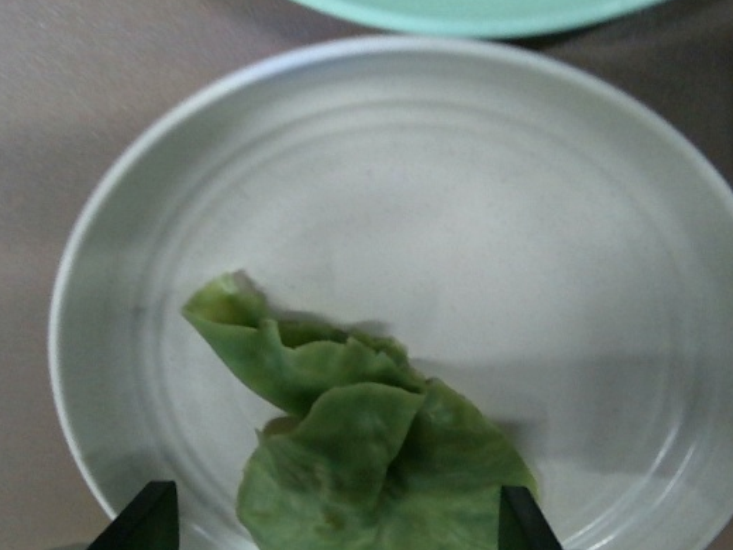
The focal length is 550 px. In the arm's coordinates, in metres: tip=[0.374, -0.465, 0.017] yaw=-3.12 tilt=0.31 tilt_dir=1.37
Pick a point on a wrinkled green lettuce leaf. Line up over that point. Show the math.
Wrinkled green lettuce leaf: at (367, 495)
Spot straight below the gripper: (340, 506)
Error right in the picture ≈ 0.009 m
Error up in the picture ≈ 0.004 m
Picture right, in the arm's axes = (cos(yaw), sin(yaw)) = (cos(-3.12), sin(-3.12)) = (-1.000, -0.022)
Picture up, in the arm's axes = (-sin(yaw), cos(yaw)) = (0.022, -1.000)
Move = error right × picture right + error up × picture up = 0.009 × (-1.000, -0.022) + 0.004 × (0.022, -1.000) = (-0.009, -0.004) m
Goal = tip + move = (0.374, -0.465) + (-0.009, -0.004) = (0.365, -0.469) m
Length of the move = √((-0.009)² + (-0.004)²) = 0.010 m
Lined up before moving (within 0.02 m)? 0.010 < 0.02, so yes
